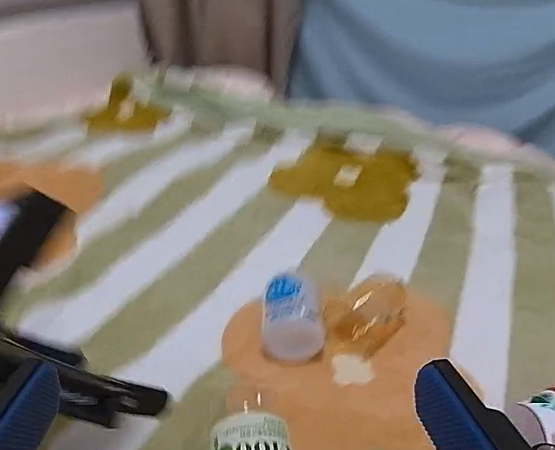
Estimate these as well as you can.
sensor-to-surface at (x=388, y=447) distance (cm) ... 30.6
range the surface at (x=388, y=447) to the surface at (x=437, y=250) (cm) ... 33.6
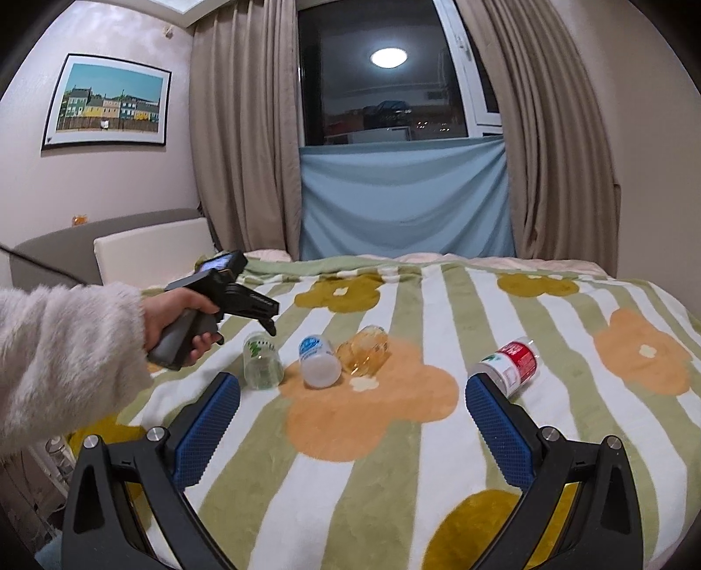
sensor-to-surface at (x=443, y=98) distance (cm) ... 111.6
range the surface at (x=423, y=500) to the surface at (x=541, y=126) (cm) ... 142.6
